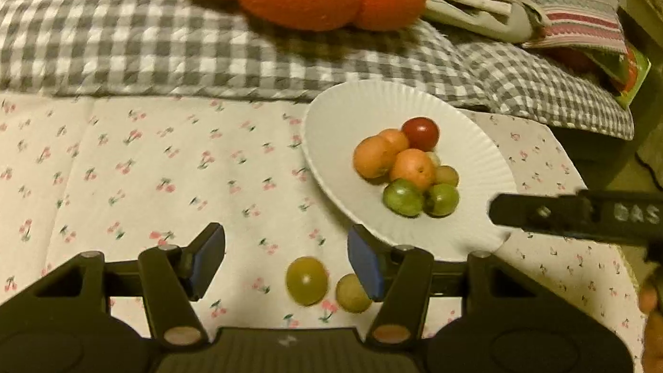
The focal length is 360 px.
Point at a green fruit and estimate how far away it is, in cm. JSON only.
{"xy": [403, 198], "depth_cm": 26.6}
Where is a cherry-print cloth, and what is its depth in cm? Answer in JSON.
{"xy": [25, 183], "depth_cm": 23.9}
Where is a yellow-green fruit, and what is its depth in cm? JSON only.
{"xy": [353, 299], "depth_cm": 21.6}
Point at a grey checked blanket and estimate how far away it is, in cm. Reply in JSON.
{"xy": [110, 24], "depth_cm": 32.2}
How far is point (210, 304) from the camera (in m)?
0.21
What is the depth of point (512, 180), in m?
0.29
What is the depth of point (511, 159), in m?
0.38
